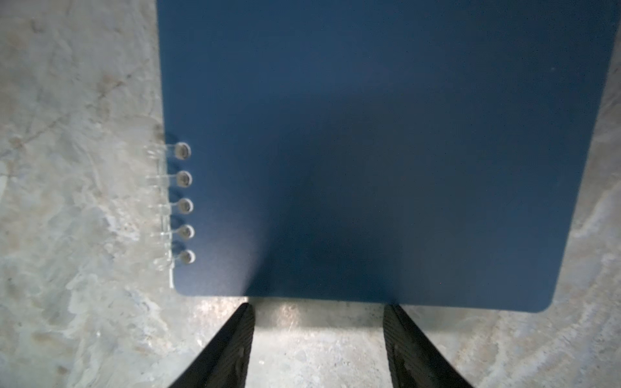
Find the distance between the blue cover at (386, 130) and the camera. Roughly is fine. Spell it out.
Eighty-eight millimetres.
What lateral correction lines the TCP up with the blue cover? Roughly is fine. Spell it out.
Twenty-eight millimetres to the right.
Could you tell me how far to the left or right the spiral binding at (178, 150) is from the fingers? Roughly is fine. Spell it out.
Fifty-seven millimetres to the left.
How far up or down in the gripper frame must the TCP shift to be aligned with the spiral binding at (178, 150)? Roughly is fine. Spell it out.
Sixty-two millimetres up.
